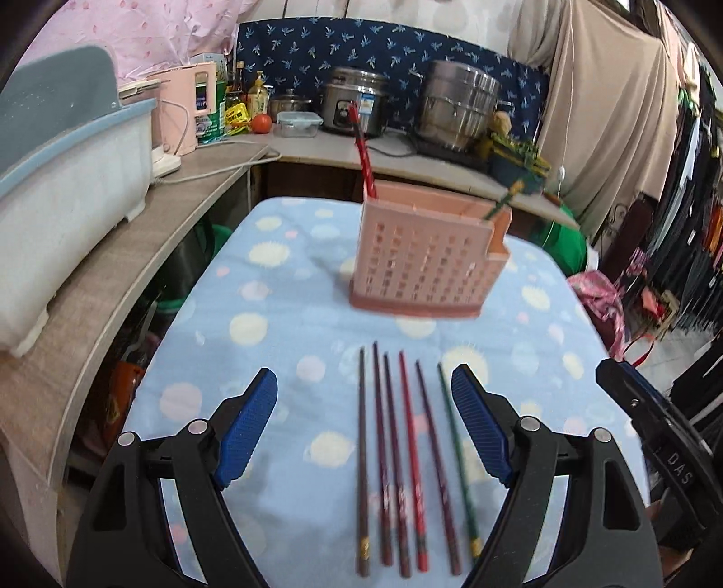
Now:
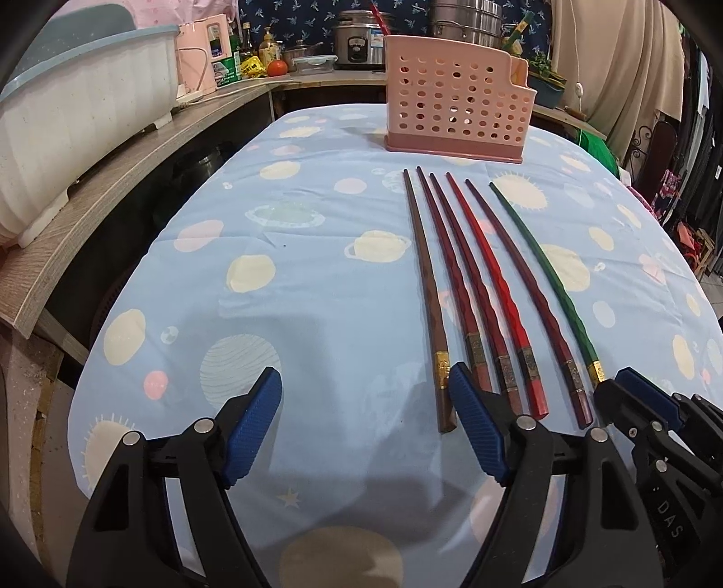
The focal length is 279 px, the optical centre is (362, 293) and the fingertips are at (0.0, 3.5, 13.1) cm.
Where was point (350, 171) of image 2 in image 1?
[312, 344]
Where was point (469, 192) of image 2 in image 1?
[415, 379]
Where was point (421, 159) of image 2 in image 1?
[380, 329]
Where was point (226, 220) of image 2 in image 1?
[202, 389]
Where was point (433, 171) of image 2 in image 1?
[388, 349]
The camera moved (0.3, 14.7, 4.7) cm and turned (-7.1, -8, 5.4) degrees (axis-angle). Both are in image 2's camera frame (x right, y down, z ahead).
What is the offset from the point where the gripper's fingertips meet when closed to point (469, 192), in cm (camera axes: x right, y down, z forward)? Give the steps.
Match in image 1: (415, 379)
Lens distortion: too large to triangulate
Depth ≈ 24.1 cm
Right of the camera ≈ 10.3 cm
Down from the camera ≈ -9.7 cm
From the fingertips = (right, down, depth) − fingertips = (10.3, -9.7, 24.1) − (0.0, 3.5, 13.1) = (10.3, -13.2, 11.0) cm
Would closing now pinch that exact spot? no
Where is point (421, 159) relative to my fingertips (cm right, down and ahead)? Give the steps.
Match in image 1: (380, 329)
Lens distortion: too large to triangulate
Depth ≈ 28.4 cm
Right of the camera ≈ 6.7 cm
Down from the camera ≈ -15.1 cm
From the fingertips = (right, down, depth) − fingertips = (6.7, -15.1, 28.4) − (0.0, 3.5, 13.1) = (6.7, -18.6, 15.3) cm
Would closing now pinch that exact spot? no
